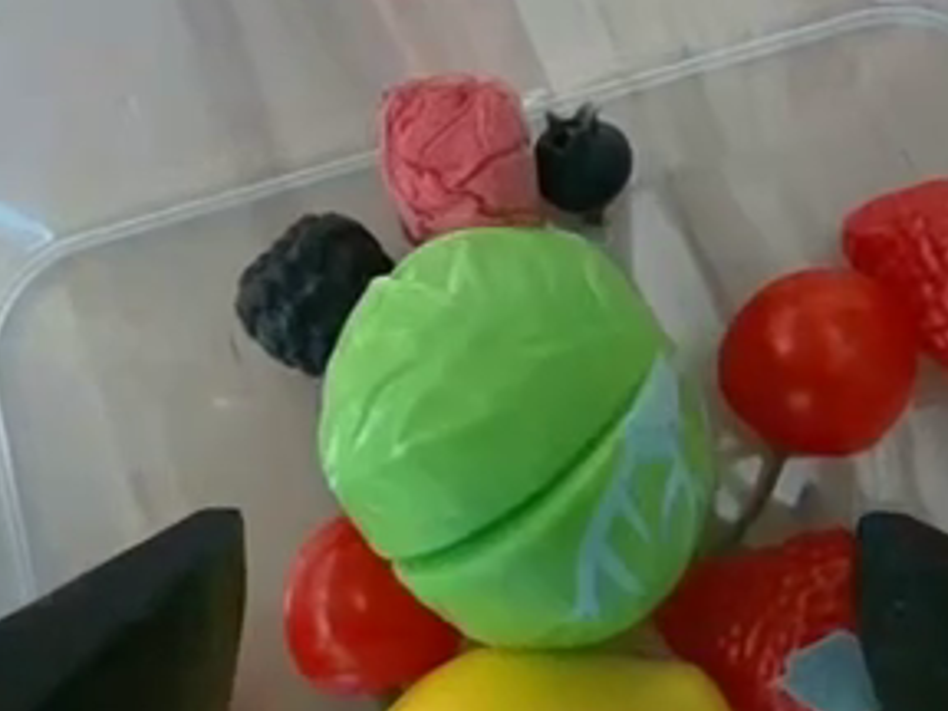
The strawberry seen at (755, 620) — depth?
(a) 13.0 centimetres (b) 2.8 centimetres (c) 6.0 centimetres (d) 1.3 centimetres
(a)
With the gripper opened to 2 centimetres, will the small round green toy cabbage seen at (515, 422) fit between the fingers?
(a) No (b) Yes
(a)
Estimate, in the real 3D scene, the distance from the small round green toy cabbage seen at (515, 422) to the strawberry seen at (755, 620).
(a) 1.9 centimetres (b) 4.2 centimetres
(b)
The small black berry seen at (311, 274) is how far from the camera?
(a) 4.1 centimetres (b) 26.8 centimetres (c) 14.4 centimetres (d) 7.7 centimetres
(c)
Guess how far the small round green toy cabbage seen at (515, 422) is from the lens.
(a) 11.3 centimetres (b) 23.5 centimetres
(a)
